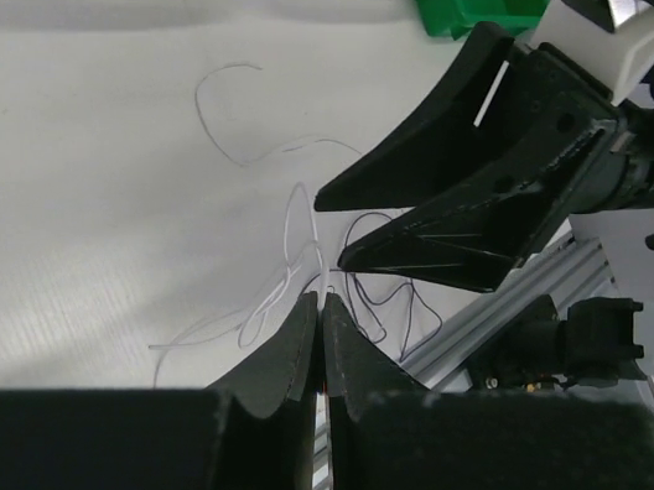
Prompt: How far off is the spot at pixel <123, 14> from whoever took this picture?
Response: Approximately 38.3 cm.

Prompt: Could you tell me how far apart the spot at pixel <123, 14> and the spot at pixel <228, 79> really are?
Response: It comes to 9.6 cm.

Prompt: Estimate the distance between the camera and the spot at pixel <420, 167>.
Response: The camera is 25.0 cm from the spot at pixel <420, 167>.

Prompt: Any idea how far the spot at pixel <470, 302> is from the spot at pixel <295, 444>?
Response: Straight line: 55.0 cm.

